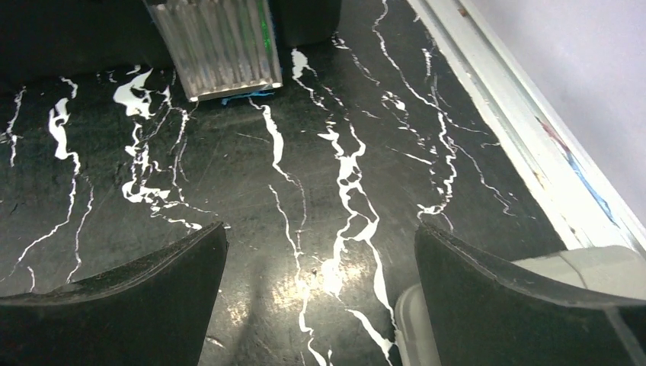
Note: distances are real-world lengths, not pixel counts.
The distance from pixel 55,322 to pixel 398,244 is 171 mm.
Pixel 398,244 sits 200 mm from the camera.
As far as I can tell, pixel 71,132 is 230 mm from the camera.
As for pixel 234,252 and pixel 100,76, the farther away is pixel 100,76.
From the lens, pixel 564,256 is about 154 mm away.
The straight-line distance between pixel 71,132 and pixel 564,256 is 309 mm.
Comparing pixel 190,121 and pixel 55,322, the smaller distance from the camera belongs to pixel 55,322.
